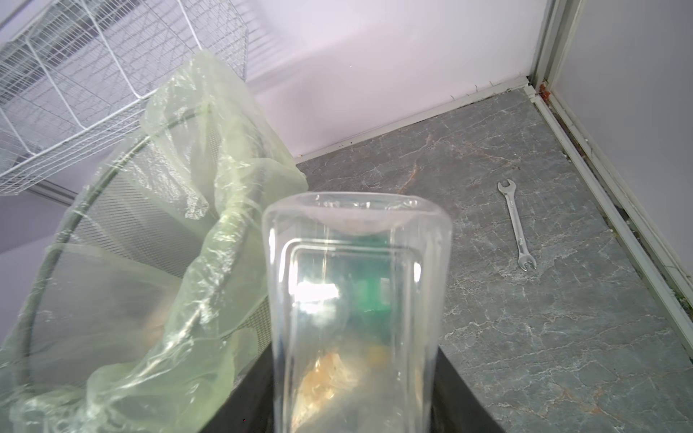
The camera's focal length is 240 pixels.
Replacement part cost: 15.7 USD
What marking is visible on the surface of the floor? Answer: The grey floor has a marble-like pattern of thin, irregular veins.
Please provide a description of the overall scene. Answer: The view looks down into the corner of a room with pale walls and a grey floor, on which a metal hand tool lies to the right. A lined mesh container and a white wire rack are on the left. A transparent plastic object occupies the lower centre, with dark gripper parts partly visible on either side of it.
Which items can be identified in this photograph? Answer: The photograph shows a spanner, a mesh basket lined with a translucent plastic bag, a white wire rack, and a clear plastic object in front of the camera.
How far back from the lens is the point @ (112, 262)? Answer: 284mm
Find the depth of the spot at pixel (637, 20). Answer: 293mm
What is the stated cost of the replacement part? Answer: The stated cost of the replacement part is 15.7 USD.
Is the wrench @ (517, 224) in front of the spot at pixel (638, 394), as seen from the camera? Reply YES or NO. Answer: NO
